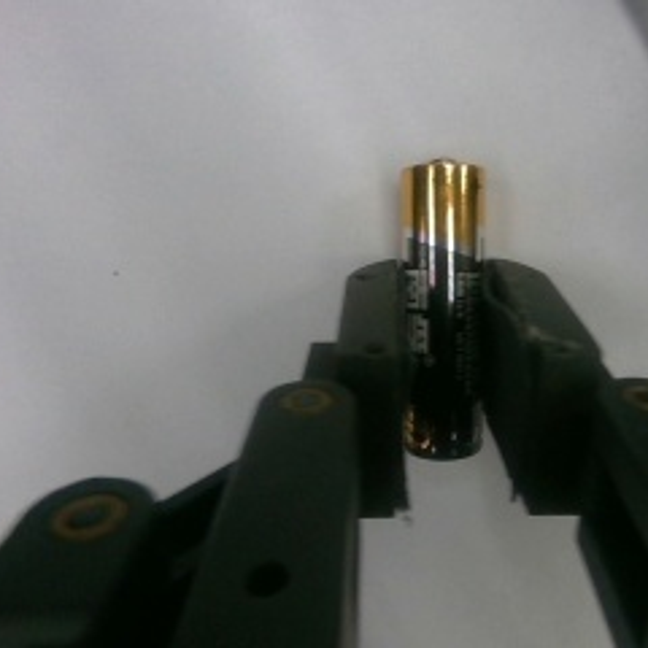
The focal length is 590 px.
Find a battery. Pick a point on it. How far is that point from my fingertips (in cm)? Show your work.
Where the fingertips would meet: pixel (445, 358), depth: about 11.2 cm
Battery: pixel (441, 206), depth: about 8.4 cm
Ahead = object depth - fingertip depth = 8.4 - 11.2 = -2.8 cm
Right of the fingertips: about -0.3 cm
Down from the fingertips: about -2.3 cm
Straight-line distance = sqrt(ahead^2 + right^2 + down^2) = sqrt((-2.8)^2 + (-0.3)^2 + (-2.3)^2) = 3.6 cm
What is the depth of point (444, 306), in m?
0.086
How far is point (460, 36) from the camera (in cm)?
10.2
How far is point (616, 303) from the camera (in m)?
0.107
